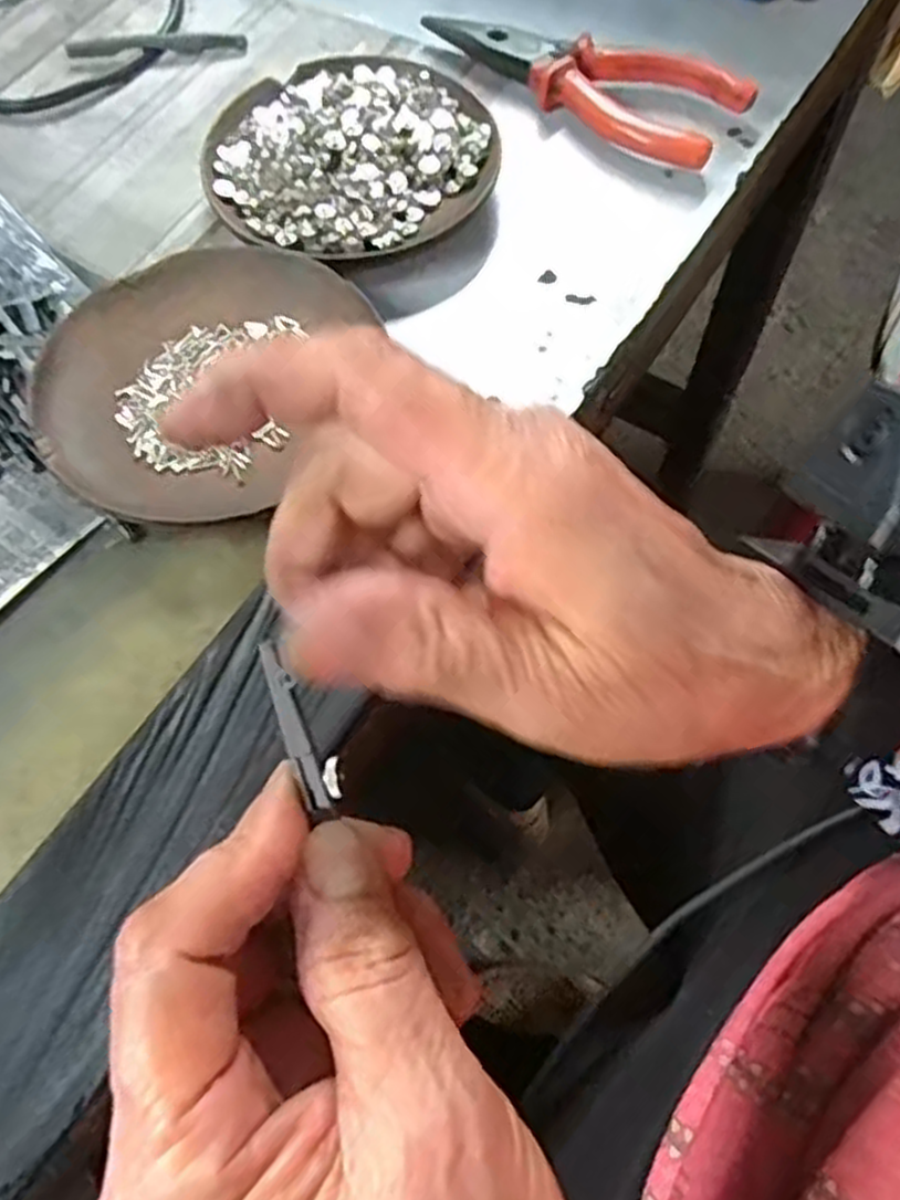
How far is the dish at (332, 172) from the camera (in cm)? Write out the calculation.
Edge pixels: (200, 161), (501, 159)
Actual size across the view ~ 11.9 cm
Apparent size = sqrt((501 - 200)**2 + (161 - 159)**2) = 301 px
Focal length ~ 860 px
Distance from the camera = focal length * actual size / apparent size = 860 * 11.9 / 301 = 34.0 cm
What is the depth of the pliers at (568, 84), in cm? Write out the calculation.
Edge pixels: (422, 26), (713, 142)
Actual size across the view ~ 13.3 cm
Apparent size = sqrt((713 - 422)**2 + (142 - 26)**2) = 313 px
Distance from the camera = focal length * actual size / apparent size = 860 * 13.3 / 313 = 36.5 cm
